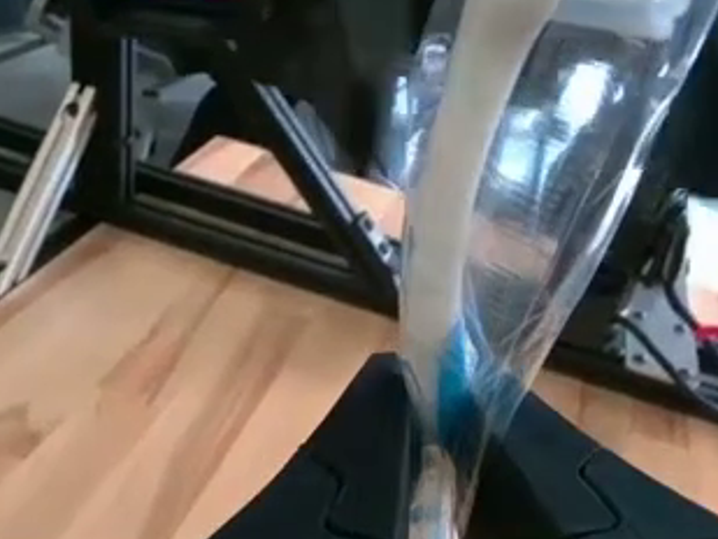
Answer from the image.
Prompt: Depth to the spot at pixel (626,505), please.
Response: 0.064 m

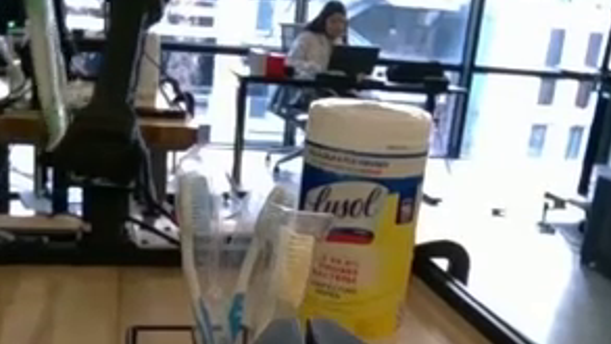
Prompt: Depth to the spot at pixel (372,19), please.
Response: 4.673 m

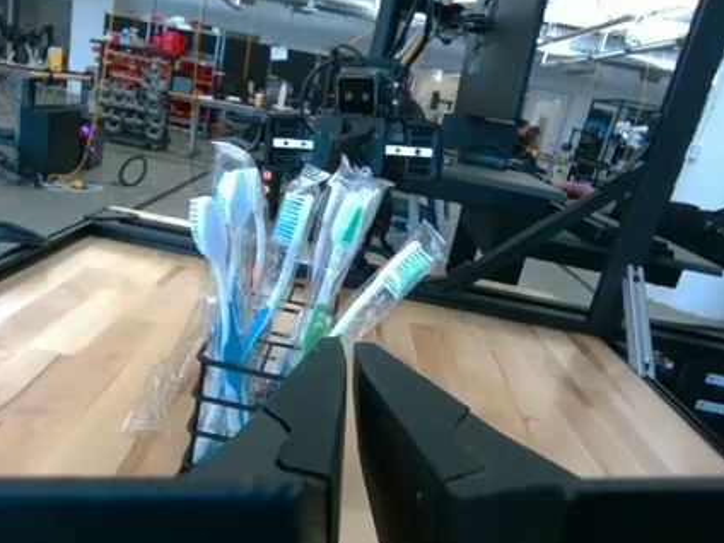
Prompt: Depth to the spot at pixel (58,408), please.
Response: 0.303 m

